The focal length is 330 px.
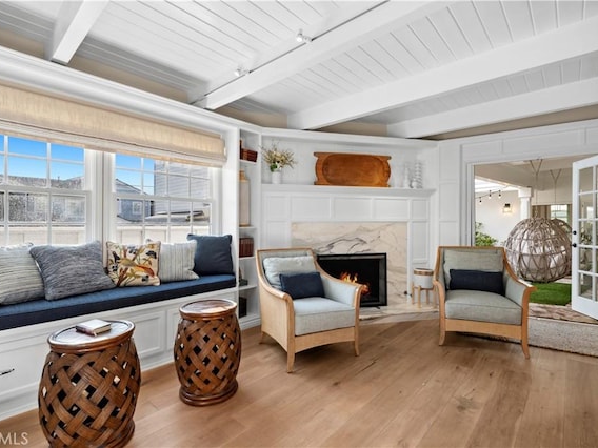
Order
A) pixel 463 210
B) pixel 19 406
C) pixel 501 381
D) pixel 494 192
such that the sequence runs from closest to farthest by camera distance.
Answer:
1. pixel 19 406
2. pixel 501 381
3. pixel 463 210
4. pixel 494 192

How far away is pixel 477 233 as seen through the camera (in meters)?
10.0

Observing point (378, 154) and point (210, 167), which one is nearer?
point (210, 167)

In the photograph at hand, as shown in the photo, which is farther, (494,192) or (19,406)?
(494,192)

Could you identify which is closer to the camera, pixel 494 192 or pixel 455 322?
pixel 455 322

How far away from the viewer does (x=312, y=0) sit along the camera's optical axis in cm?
205

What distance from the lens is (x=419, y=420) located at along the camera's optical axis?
2.01 m

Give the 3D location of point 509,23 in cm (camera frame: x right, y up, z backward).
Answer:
(145, 139, -233)

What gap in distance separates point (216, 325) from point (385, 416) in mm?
1206

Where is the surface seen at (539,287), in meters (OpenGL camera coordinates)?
(4.62, -1.23, -6.49)

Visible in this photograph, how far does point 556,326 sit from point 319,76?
3.80 m

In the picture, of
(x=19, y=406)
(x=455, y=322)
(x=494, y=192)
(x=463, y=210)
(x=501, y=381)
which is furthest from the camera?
(x=494, y=192)

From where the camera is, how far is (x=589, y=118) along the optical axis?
378cm

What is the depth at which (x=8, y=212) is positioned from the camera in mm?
2433

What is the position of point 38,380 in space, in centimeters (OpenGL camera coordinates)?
(-168, -101, -205)

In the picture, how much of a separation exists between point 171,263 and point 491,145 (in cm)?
416

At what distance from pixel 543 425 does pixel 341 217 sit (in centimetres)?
273

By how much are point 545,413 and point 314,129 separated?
11.4 feet

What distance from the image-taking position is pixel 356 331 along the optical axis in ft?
9.54

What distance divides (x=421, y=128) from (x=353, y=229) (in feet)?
5.32

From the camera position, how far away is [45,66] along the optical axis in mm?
2245

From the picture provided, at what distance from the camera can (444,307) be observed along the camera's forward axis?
10.5 feet

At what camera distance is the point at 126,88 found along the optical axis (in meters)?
2.67
